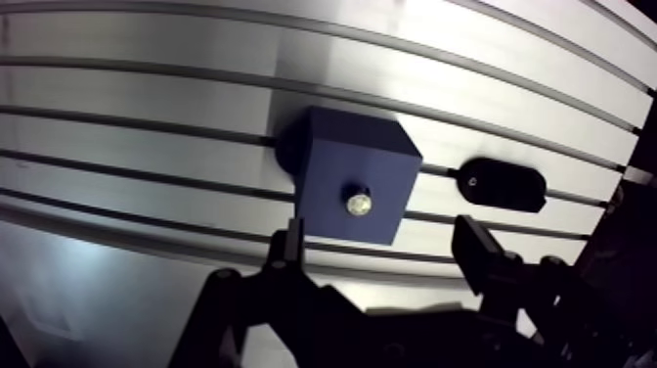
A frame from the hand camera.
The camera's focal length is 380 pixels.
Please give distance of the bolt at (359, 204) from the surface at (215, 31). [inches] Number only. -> 6.5
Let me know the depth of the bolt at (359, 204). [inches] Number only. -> 9.8
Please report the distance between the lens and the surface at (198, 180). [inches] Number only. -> 13.0
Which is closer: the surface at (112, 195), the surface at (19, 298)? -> surface at (112, 195)
